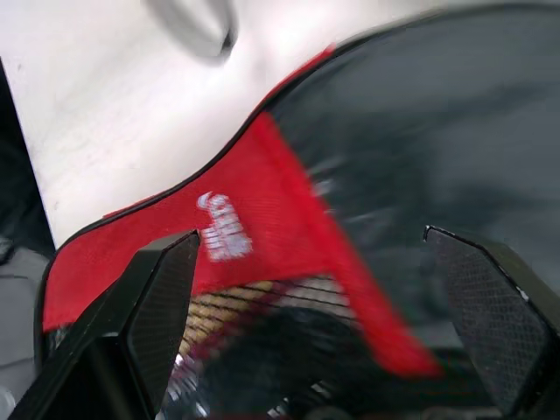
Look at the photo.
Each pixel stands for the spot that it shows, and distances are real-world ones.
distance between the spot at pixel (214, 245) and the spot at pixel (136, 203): 6.3cm
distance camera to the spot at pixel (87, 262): 15.4cm
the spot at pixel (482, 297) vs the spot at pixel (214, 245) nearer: The spot at pixel (482, 297)
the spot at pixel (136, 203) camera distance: 17.4cm
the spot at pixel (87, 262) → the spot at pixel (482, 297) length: 15.3cm
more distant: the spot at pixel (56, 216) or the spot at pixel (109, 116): The spot at pixel (109, 116)
